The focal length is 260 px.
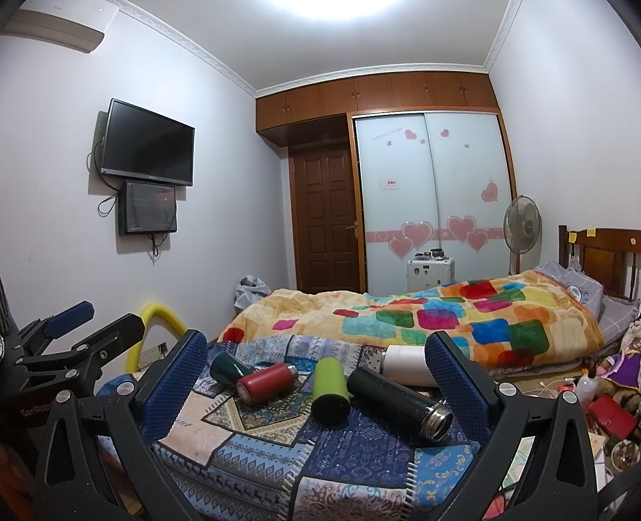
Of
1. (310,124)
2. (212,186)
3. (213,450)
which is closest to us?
(213,450)

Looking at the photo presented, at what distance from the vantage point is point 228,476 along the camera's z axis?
256mm

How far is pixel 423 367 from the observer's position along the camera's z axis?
0.439 m

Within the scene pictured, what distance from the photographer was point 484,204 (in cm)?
198.5

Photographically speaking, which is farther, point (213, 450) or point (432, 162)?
point (432, 162)

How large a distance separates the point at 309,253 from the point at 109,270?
2371mm

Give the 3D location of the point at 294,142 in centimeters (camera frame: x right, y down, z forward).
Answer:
(-32.6, -147.3, 301.5)

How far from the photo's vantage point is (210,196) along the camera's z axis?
1.864m

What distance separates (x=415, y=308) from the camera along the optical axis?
0.999 m

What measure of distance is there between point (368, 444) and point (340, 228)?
9.176ft

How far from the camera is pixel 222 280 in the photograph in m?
1.995

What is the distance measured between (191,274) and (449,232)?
7.000 ft

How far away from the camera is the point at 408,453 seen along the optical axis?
0.921 ft

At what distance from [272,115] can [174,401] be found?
2.918 metres

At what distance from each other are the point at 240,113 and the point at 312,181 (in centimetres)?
122.1

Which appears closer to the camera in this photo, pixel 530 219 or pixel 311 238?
pixel 530 219

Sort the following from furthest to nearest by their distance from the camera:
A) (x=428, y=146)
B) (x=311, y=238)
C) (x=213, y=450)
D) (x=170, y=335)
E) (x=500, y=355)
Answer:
(x=311, y=238), (x=428, y=146), (x=170, y=335), (x=500, y=355), (x=213, y=450)

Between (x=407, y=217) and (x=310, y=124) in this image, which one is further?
(x=310, y=124)

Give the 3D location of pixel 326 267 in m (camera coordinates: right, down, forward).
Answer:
(0.076, 0.086, 3.140)

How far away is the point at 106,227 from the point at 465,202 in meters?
2.655

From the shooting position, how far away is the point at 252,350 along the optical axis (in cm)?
85.8

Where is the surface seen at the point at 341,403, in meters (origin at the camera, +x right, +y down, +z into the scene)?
(0.036, 0.230, 0.374)

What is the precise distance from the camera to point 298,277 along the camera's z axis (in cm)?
327.3
